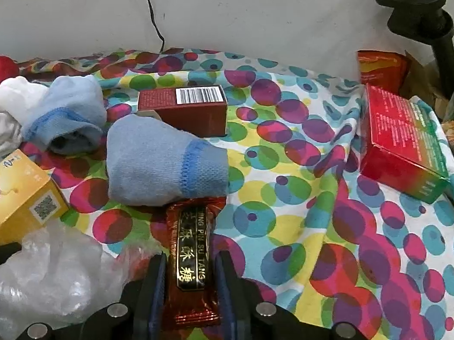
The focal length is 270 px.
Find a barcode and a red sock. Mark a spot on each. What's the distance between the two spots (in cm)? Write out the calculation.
Barcode: at (198, 95), depth ≈ 17.8 cm
Red sock: at (1, 67), depth ≈ 20.8 cm
Gap in the image plane ≈ 21.7 cm
Depth gap = 20.8 - 17.8 = 3.0 cm
Straight-line distance = √(gap in the image plane² + depth gap²) = √(21.7² + 3.0²) = 21.9 cm
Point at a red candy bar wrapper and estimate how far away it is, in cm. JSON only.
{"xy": [190, 293], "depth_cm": 10.7}
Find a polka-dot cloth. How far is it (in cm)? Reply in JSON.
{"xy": [332, 244], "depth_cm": 13.3}
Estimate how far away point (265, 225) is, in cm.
14.3
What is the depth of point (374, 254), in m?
0.13
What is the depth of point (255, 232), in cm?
14.0
